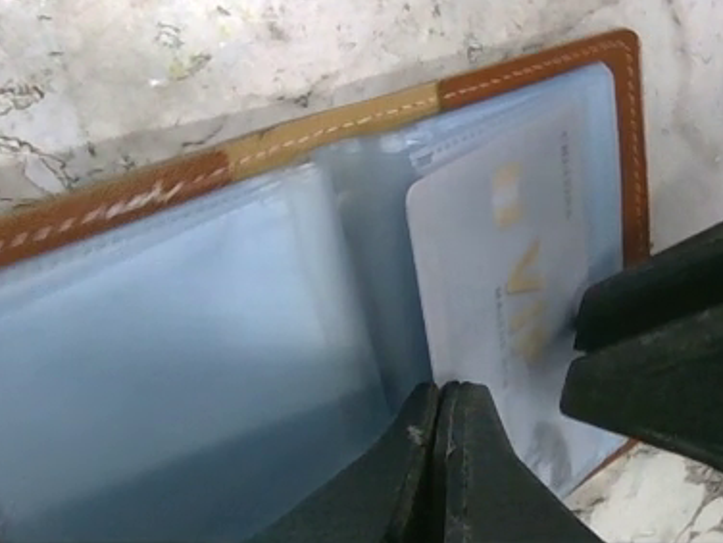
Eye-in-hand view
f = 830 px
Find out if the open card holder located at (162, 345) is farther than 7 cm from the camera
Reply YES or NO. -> YES
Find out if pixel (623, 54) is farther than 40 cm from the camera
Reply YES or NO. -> NO
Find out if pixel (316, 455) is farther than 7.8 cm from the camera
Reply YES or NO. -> YES
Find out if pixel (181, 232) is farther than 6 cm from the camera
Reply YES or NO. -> YES
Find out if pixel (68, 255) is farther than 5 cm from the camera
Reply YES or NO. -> YES
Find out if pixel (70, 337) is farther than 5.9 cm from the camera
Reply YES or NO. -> YES
